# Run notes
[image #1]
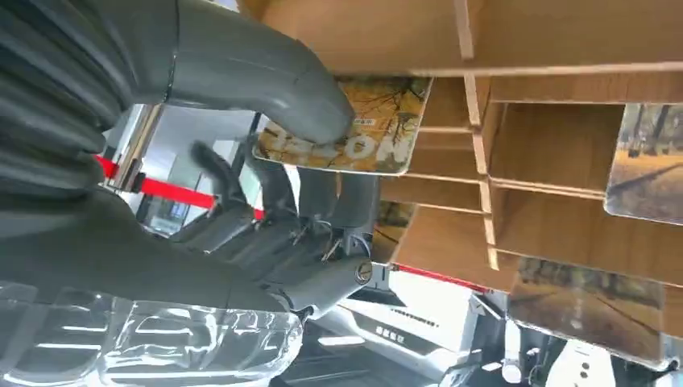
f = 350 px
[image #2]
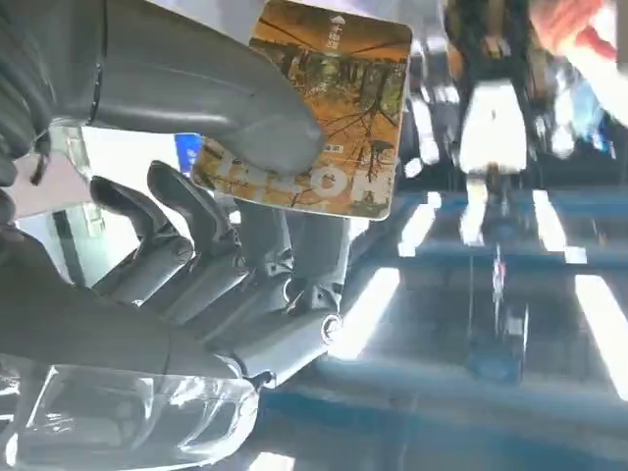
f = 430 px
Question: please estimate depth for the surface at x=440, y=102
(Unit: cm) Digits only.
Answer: 226.7

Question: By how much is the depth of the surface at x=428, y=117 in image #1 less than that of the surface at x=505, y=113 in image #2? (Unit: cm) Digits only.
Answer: 183.7

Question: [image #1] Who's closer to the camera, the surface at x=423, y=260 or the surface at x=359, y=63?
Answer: surface at x=359, y=63

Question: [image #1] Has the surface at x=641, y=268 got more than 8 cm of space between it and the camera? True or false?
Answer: True.

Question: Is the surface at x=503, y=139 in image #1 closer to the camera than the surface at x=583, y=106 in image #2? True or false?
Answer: True.

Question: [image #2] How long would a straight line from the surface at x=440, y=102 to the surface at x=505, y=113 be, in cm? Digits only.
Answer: 38.7

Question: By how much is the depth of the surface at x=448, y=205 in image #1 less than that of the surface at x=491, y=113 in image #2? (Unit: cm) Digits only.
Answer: 182.0

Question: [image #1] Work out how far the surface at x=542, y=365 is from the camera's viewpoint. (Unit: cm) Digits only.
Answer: 182.8

